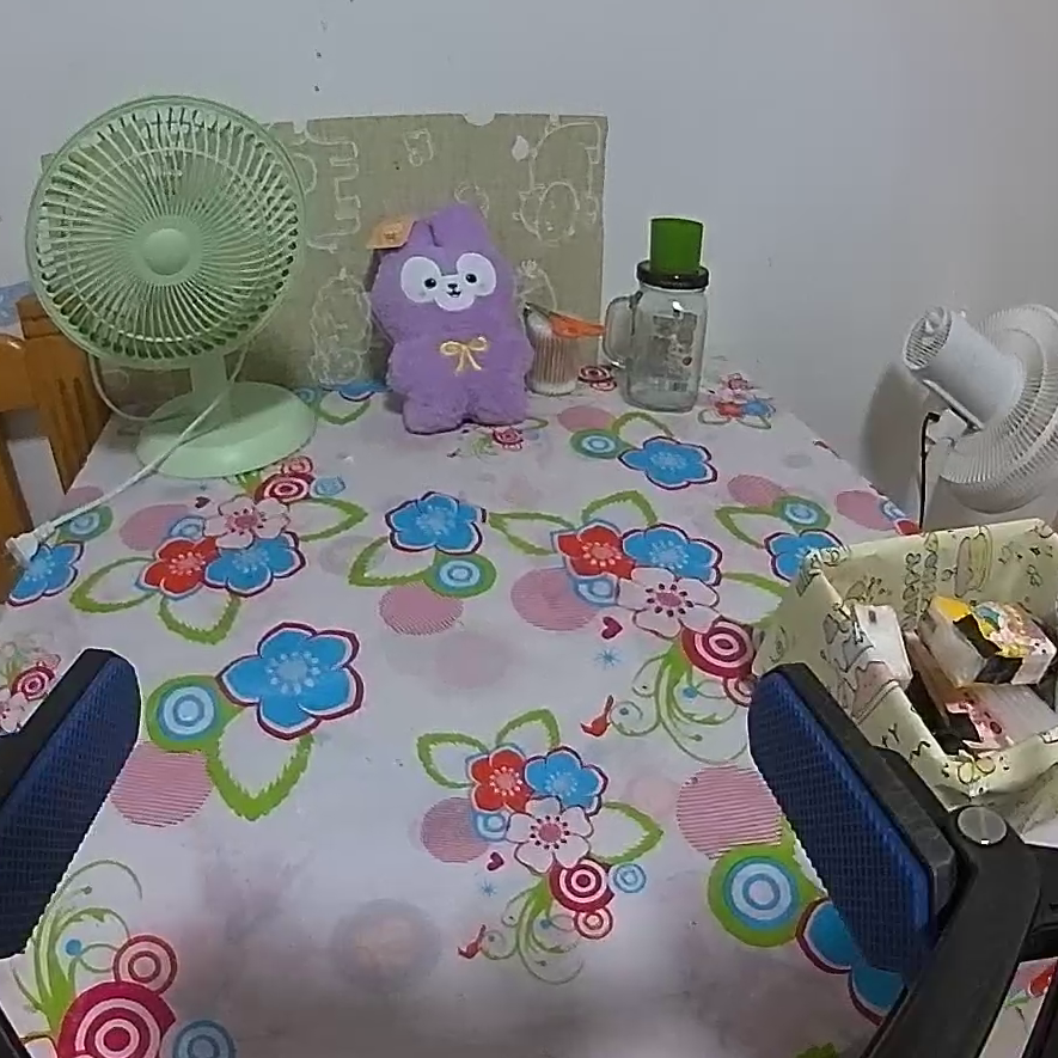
(1) From the camera, which is not to the right of the other, the green desk fan @ (169, 218) or the purple plush toy @ (441, 294)?
Solution: the green desk fan
(2) After mirroring the image left-to-right, would the green desk fan @ (169, 218) sit to the right or left of the purple plush toy @ (441, 294)?
Solution: right
